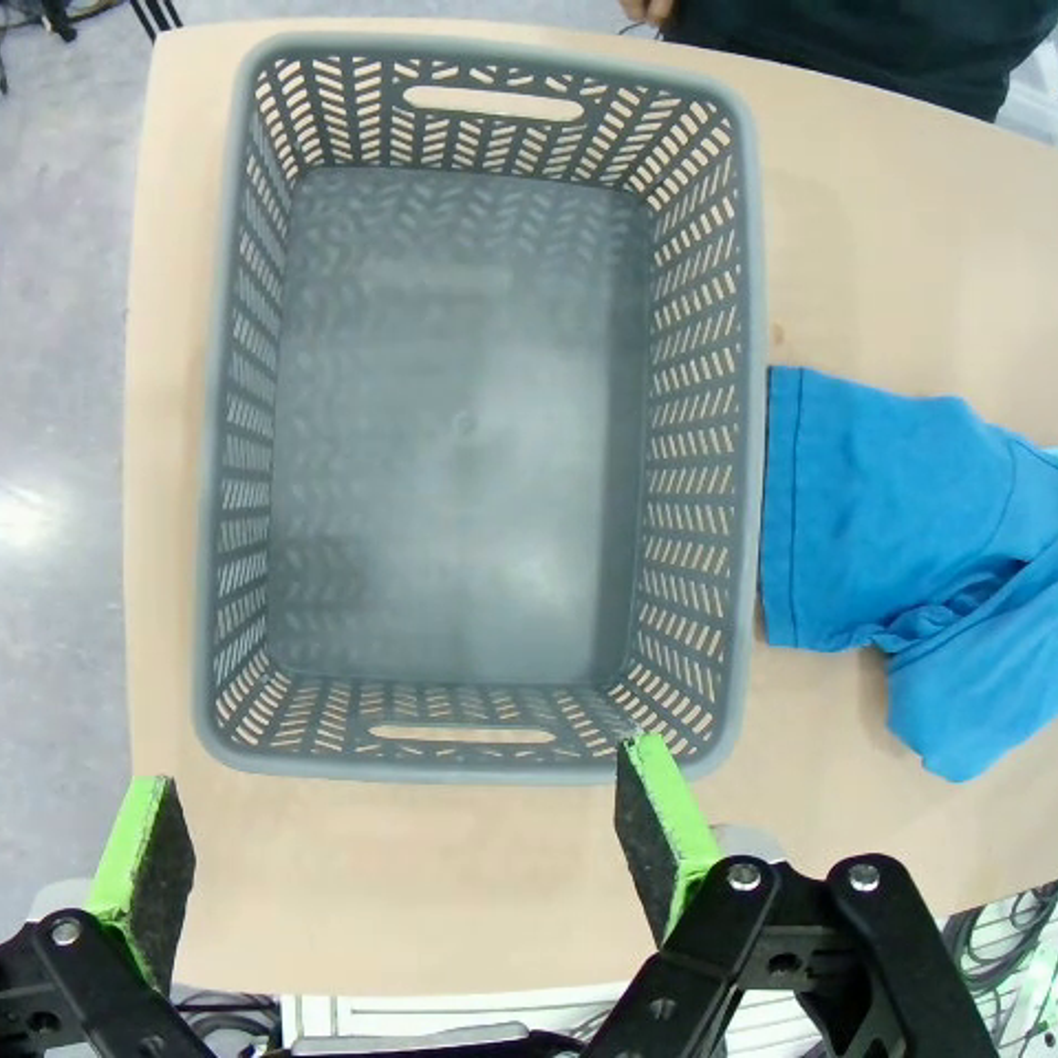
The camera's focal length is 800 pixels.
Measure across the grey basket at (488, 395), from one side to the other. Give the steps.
True span ≈ 21.9 cm
Edges: (210, 397), (760, 429)
Span in the image = √((760 − 210)² + (429 − 397)²) = 551 px
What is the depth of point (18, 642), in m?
1.285
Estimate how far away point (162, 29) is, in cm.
107.4
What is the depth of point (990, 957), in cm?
61.8
